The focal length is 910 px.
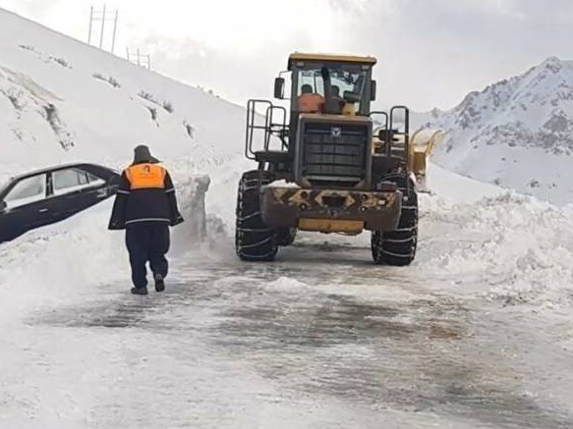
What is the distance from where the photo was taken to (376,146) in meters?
14.0

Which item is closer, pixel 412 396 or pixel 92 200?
pixel 412 396

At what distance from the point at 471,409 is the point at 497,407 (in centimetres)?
19

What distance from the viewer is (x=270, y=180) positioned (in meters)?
13.4

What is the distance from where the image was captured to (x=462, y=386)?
602 centimetres

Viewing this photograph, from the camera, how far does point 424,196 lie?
23.0 m

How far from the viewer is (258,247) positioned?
13.2 metres

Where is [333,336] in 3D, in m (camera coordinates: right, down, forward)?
(0.39, 1.00, 7.50)

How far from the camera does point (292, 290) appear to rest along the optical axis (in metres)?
10.1

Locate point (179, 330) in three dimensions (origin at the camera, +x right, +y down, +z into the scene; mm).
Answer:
(-885, 958, 7539)

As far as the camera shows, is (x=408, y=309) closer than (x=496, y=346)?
No

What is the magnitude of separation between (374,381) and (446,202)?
1643 centimetres

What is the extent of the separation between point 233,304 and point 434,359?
273cm

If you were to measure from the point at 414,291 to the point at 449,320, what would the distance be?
6.47ft

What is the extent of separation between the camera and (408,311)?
890 cm

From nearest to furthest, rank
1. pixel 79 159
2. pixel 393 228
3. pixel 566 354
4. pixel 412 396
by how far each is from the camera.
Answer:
1. pixel 412 396
2. pixel 566 354
3. pixel 393 228
4. pixel 79 159

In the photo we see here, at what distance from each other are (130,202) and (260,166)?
4.22 meters

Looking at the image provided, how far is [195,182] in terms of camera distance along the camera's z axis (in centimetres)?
1473

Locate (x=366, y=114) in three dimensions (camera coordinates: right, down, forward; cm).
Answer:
(121, -153, 1383)

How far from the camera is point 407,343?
24.1 feet

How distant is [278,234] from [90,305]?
18.2 ft

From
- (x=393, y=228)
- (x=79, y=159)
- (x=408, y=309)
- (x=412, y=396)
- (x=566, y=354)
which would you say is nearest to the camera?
(x=412, y=396)

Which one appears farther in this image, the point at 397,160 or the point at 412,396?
the point at 397,160
